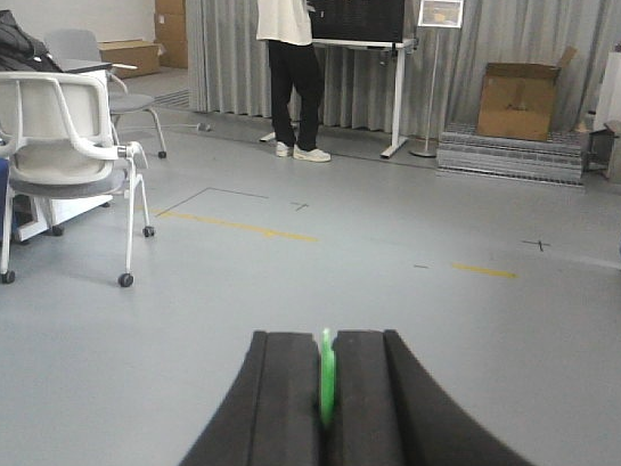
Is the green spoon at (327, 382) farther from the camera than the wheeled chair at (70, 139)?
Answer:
no
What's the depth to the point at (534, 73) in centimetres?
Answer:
376
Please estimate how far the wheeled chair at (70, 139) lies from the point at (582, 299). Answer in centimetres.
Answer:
207
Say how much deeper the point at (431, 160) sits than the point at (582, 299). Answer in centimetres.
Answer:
185
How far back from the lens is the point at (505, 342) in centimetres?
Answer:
200
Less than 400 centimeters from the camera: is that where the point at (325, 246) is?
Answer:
yes
